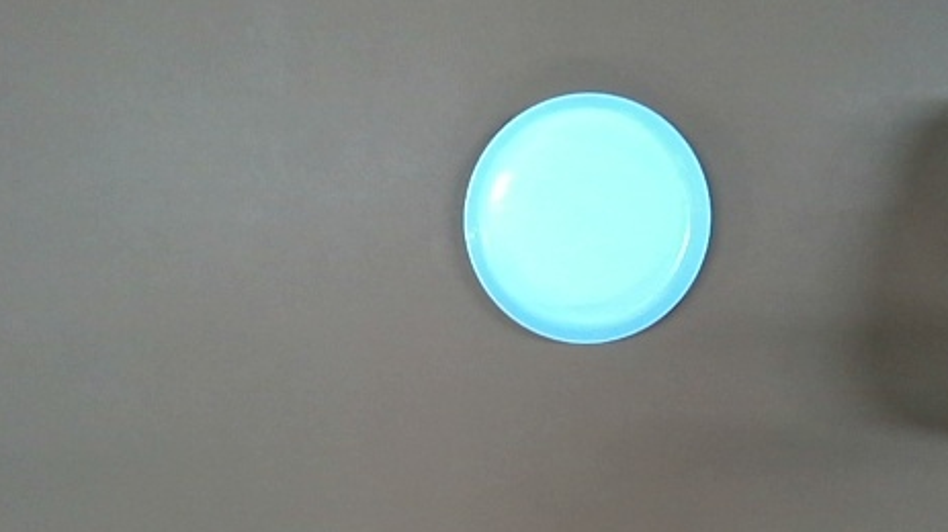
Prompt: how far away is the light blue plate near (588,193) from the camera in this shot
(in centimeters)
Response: 60.5

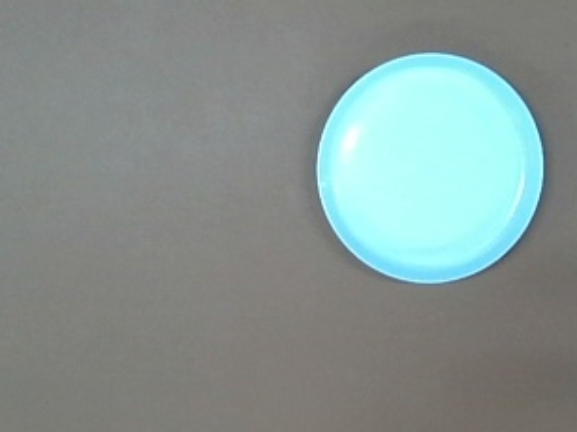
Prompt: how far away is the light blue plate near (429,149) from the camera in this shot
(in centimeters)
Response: 60.6

